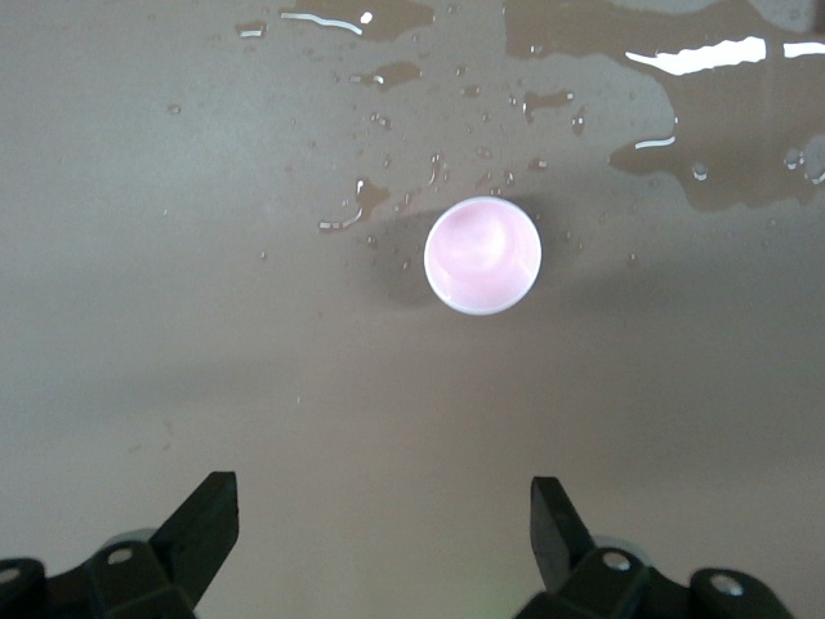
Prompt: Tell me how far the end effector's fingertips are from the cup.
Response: About 24.5 cm from the cup.

